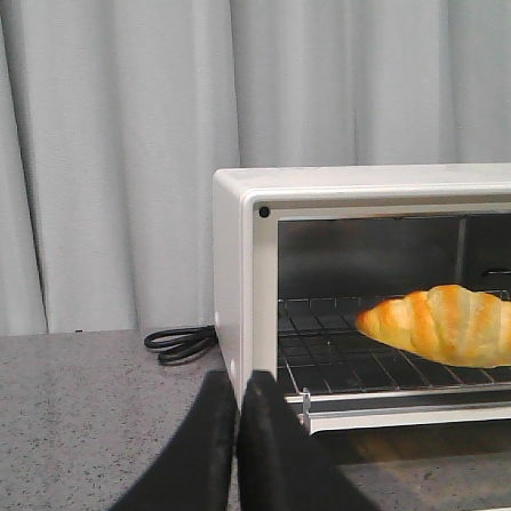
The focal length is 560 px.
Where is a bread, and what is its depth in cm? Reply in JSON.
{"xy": [449, 325], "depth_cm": 39.8}
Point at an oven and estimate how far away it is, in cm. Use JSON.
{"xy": [462, 452], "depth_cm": 43.8}
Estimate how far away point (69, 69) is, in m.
0.636
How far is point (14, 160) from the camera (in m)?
0.648
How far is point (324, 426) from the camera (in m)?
0.403
